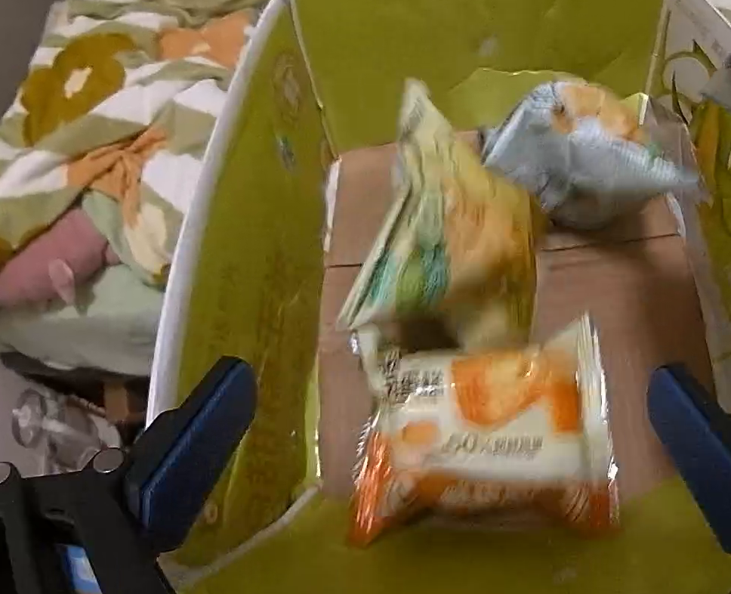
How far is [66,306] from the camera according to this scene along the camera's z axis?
0.608m

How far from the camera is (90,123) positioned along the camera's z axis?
57.6 centimetres

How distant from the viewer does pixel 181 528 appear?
7.6 cm

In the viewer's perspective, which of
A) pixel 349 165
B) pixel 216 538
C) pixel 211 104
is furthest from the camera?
pixel 211 104

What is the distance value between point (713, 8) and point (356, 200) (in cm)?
24.4

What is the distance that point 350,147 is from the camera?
1.001ft

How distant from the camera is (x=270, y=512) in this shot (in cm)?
18.4

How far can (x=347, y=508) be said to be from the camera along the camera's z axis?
8.30 inches

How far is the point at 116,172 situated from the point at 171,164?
0.104 m

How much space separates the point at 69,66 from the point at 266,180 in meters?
0.831

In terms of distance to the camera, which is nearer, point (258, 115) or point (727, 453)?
point (727, 453)

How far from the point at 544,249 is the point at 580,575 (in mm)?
176

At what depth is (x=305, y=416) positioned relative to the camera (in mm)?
235

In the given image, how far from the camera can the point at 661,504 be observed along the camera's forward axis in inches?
6.55

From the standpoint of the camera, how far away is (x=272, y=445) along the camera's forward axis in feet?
0.647

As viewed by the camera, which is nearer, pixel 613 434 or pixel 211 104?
pixel 613 434

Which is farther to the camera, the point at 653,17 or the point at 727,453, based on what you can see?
the point at 653,17

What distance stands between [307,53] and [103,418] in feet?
3.402

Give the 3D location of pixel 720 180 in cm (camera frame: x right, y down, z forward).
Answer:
(18.9, -5.8, 19.0)

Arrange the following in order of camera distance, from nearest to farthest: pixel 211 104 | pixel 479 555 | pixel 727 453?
1. pixel 727 453
2. pixel 479 555
3. pixel 211 104

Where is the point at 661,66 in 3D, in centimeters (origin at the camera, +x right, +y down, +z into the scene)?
(18.9, -14.7, 22.9)

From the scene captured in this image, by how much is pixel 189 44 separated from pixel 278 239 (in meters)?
0.769

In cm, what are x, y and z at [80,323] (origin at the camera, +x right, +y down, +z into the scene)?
(-44.7, 5.6, 62.5)
